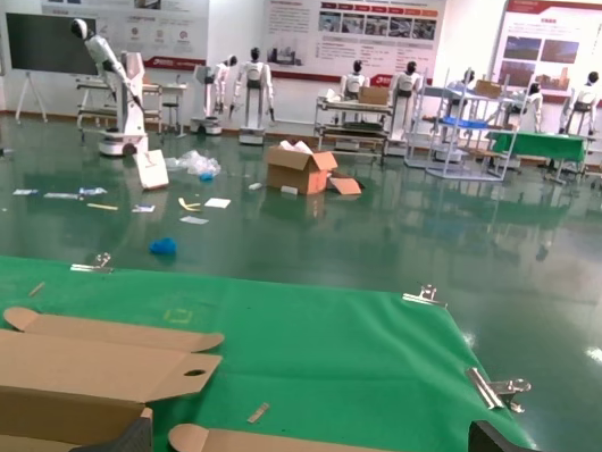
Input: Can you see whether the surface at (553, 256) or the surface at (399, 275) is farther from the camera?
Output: surface at (553, 256)
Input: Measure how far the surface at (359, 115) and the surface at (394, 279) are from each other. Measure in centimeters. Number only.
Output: 394
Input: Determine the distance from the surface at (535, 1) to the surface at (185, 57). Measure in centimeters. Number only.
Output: 477
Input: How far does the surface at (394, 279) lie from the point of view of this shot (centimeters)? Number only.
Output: 287
